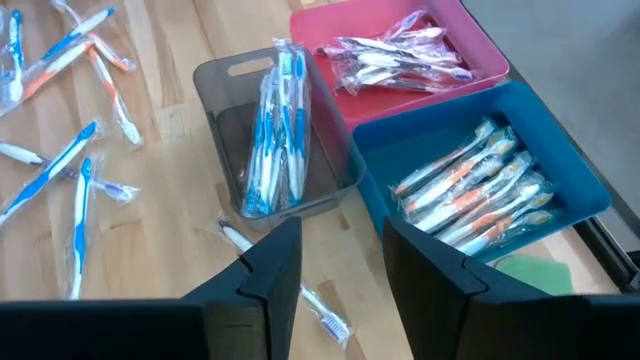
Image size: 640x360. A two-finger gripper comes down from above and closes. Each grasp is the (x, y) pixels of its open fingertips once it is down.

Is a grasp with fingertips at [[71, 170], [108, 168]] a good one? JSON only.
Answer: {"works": false, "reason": "off_balance"}

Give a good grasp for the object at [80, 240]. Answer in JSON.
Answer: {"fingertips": [[67, 219], [98, 216]]}

